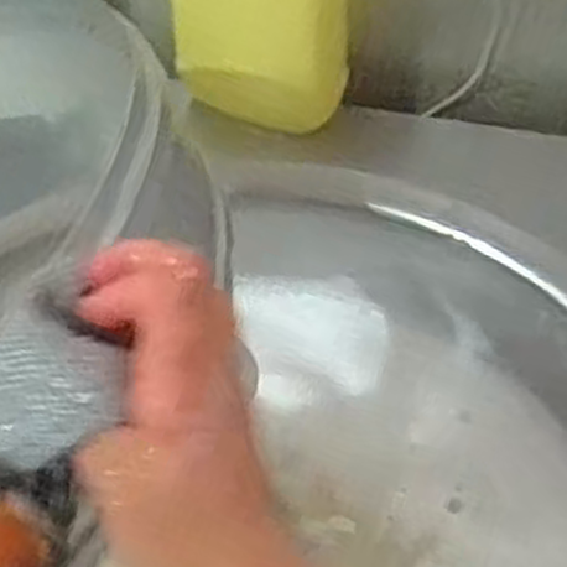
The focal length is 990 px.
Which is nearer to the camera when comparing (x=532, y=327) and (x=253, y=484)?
(x=253, y=484)

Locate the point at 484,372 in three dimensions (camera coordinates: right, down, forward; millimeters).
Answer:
(120, 53, 607)

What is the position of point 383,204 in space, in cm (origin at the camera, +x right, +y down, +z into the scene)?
(5.9, -4.7, 59.3)

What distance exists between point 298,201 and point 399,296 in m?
0.090

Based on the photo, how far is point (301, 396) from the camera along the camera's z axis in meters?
0.578

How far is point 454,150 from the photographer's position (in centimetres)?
90.8

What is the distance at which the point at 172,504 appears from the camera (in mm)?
314

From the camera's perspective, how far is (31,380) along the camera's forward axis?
328mm

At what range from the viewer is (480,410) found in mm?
591

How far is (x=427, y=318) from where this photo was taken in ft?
2.055

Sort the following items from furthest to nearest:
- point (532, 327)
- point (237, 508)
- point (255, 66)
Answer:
point (255, 66) → point (532, 327) → point (237, 508)

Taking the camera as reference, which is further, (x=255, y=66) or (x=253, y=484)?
(x=255, y=66)

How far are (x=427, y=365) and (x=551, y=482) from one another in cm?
9.7

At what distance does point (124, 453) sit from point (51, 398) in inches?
1.22

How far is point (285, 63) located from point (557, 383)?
35.2 centimetres

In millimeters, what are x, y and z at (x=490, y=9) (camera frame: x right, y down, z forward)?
(162, -216, 786)

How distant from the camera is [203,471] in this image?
0.316 m

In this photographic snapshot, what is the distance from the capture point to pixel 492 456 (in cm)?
57.5

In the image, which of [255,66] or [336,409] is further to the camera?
[255,66]

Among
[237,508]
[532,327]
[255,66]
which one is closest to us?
[237,508]

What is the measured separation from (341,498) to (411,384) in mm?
88

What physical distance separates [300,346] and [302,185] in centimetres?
9.8

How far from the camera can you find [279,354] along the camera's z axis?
1.975ft
